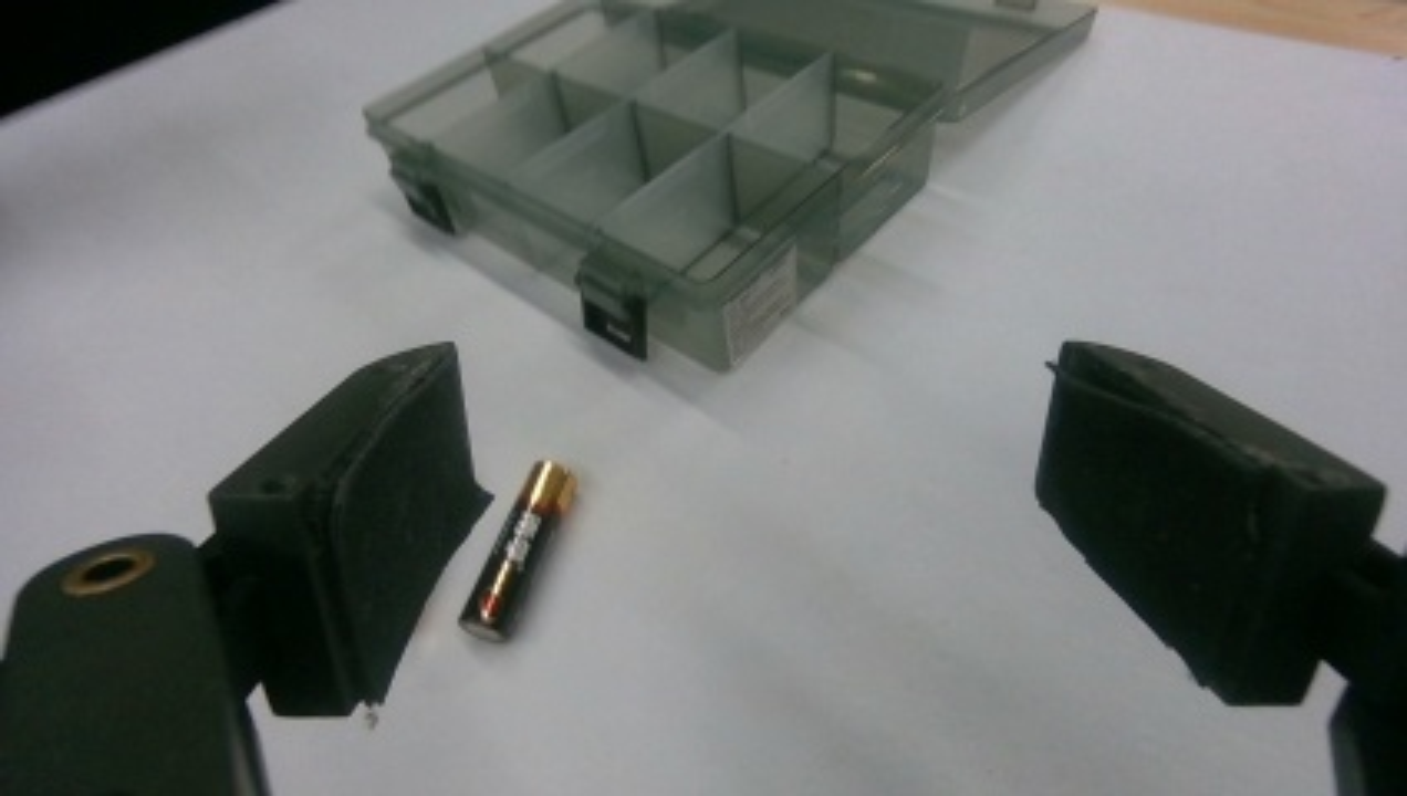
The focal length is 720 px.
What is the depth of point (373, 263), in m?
0.299
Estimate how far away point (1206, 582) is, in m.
0.073
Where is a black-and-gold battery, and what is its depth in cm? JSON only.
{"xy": [549, 489], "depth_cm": 20.6}
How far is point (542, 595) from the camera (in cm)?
19.5
